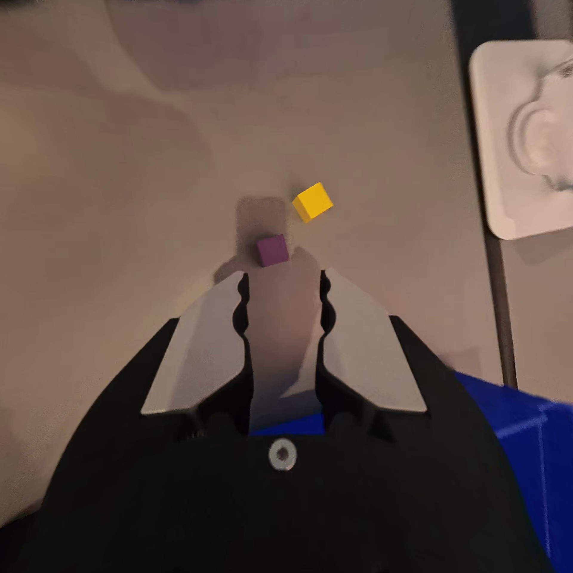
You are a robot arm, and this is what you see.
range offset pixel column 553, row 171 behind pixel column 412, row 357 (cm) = 22.3
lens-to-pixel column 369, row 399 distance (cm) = 6.5
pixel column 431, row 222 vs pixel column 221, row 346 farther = pixel column 431, row 222
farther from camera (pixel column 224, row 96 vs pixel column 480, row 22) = pixel column 480, row 22
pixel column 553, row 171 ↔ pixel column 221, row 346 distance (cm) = 44.7
